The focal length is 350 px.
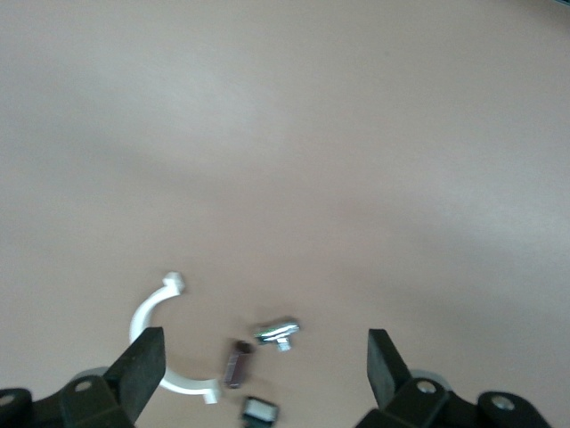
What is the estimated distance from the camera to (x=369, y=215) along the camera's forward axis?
45.5 cm

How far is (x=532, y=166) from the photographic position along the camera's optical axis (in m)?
0.425

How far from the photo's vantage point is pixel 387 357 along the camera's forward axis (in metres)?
0.124

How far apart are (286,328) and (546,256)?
0.353m

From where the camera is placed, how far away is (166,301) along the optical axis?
0.504 m

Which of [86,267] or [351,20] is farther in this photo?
[86,267]

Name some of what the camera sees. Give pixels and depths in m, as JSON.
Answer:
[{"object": "clamp", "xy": [138, 320], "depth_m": 0.492}]

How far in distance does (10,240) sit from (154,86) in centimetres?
32.1

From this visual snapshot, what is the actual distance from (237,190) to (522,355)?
0.448 meters

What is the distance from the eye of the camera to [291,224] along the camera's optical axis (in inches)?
18.37

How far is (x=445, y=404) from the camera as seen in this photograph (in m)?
0.099

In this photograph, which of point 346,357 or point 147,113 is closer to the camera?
point 147,113

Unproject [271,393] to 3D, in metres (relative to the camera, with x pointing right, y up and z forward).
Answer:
(-0.025, -0.262, 0.513)

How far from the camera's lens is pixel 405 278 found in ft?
1.522

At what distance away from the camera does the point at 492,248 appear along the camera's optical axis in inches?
17.57

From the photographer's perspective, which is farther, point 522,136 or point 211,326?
point 211,326

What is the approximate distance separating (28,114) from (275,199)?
0.364 m

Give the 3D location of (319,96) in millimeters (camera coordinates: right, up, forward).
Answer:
(40, 153, 436)
